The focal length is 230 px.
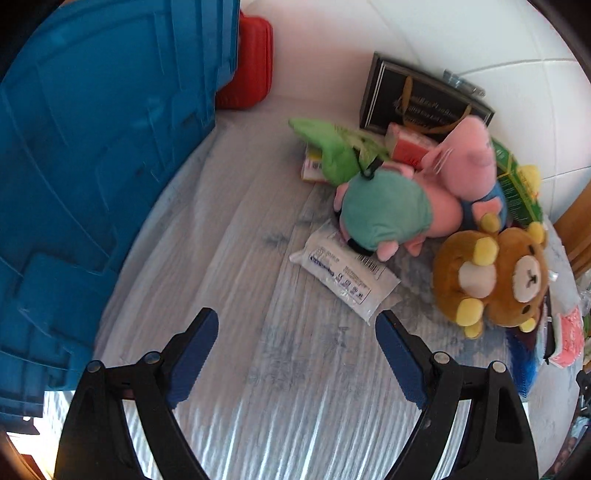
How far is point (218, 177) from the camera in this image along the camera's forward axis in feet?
1.037

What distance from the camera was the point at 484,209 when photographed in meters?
0.204

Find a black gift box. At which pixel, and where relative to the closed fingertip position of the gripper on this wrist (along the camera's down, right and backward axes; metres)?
(421, 102), offset (-0.330, 0.254, -0.200)

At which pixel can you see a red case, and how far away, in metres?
[251, 63], 0.335 metres

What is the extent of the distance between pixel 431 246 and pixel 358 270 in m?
0.140

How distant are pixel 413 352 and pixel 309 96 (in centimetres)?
62.7

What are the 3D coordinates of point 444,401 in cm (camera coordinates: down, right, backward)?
(4.9, 4.8, -4.8)

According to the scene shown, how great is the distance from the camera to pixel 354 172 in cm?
26.3

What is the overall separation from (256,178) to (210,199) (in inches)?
2.95

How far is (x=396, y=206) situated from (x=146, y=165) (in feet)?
0.871

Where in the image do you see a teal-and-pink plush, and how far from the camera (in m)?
(384, 212), 0.218 m

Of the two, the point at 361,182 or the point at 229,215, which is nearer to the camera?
the point at 361,182

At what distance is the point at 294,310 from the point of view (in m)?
0.227

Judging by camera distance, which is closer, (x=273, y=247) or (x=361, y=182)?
(x=361, y=182)

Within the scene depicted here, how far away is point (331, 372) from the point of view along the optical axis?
19.6 centimetres

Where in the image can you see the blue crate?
(92, 166)

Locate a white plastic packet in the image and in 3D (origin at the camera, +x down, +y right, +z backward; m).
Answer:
[344, 271], at (0.024, 0.051, -0.232)

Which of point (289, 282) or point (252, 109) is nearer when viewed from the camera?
point (289, 282)

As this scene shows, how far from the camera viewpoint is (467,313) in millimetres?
168

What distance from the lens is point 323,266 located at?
0.238 m

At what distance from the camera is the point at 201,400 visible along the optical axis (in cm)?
16.9

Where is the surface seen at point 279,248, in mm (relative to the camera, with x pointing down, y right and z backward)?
(-1, -17, -263)

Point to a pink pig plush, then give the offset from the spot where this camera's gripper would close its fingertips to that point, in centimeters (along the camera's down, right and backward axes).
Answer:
(467, 161), offset (-13.4, 19.4, -5.5)
